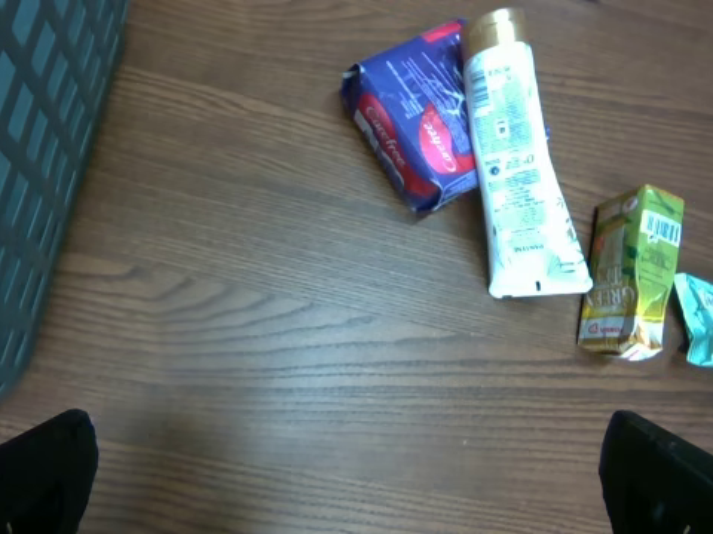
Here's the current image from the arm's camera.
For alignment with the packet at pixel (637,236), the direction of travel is right.
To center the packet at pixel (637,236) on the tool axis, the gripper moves 23.3 cm right and 7.1 cm down.
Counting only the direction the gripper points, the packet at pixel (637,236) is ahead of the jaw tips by 27.7 cm.
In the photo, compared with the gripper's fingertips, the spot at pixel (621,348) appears higher.
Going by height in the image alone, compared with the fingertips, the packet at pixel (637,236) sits higher.
